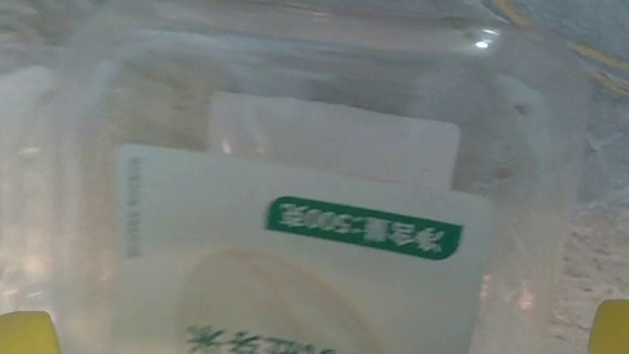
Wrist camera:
The distance between the lens and the white label seen at <324, 136> is 135 mm.
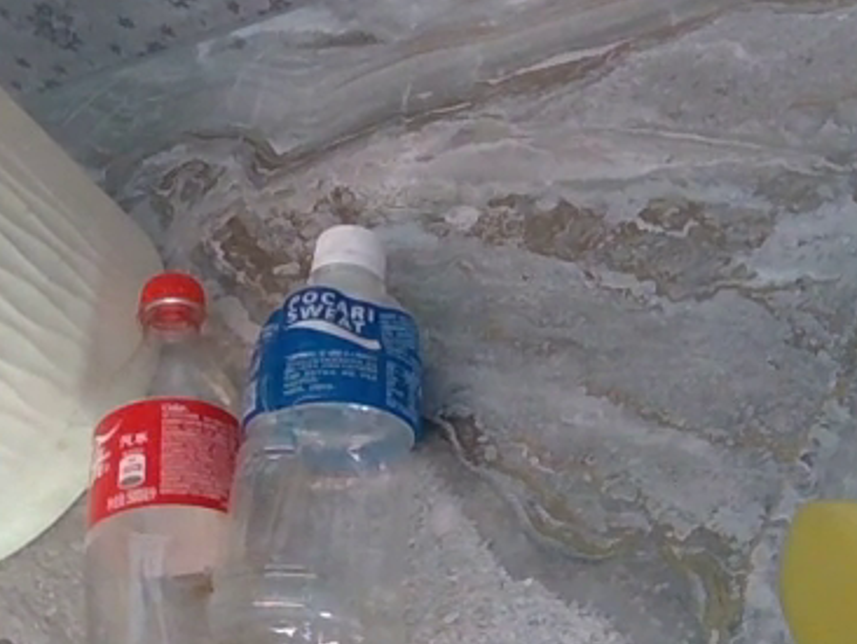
The distance between the lens and the blue-labelled bottle seen at <307, 577> is 305 mm.
